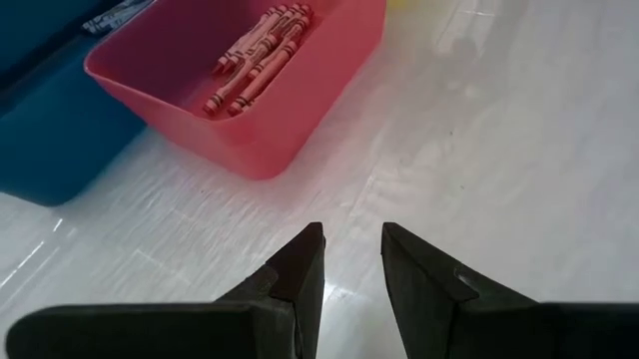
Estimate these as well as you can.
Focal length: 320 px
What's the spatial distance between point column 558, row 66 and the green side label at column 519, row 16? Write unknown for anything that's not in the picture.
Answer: unknown
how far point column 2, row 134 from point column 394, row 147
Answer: Roughly 0.218 meters
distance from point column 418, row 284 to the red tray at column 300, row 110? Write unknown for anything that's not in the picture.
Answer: Roughly 0.139 meters
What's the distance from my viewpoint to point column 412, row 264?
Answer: Roughly 0.077 meters
